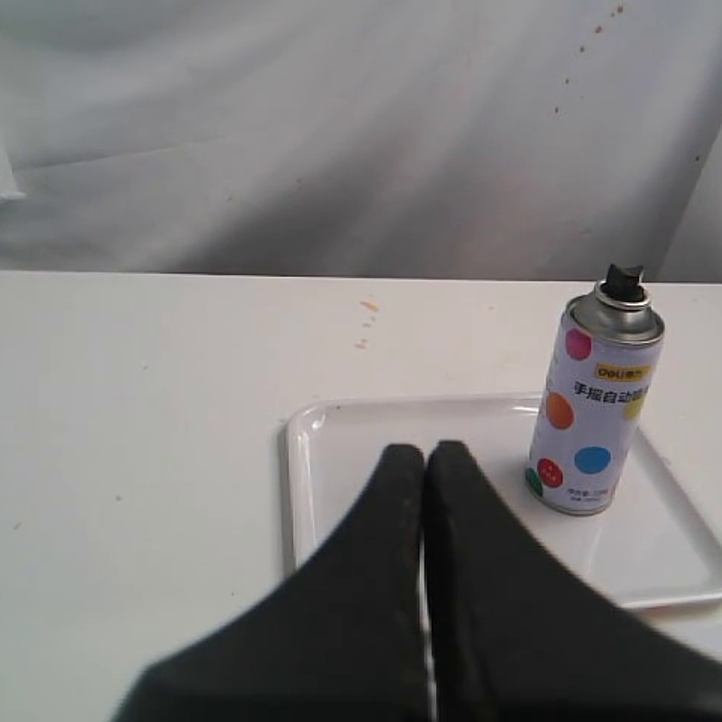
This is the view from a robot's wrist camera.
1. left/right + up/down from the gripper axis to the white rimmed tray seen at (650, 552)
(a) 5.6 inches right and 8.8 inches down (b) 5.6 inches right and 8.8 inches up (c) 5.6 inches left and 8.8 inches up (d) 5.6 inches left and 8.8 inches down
a
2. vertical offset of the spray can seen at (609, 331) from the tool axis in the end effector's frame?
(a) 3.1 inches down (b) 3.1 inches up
a
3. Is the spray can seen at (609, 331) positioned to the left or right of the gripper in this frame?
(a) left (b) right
b
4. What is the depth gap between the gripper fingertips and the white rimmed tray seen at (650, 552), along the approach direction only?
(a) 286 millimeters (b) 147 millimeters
a
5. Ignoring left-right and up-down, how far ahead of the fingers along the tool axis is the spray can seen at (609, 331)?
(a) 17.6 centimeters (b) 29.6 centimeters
b
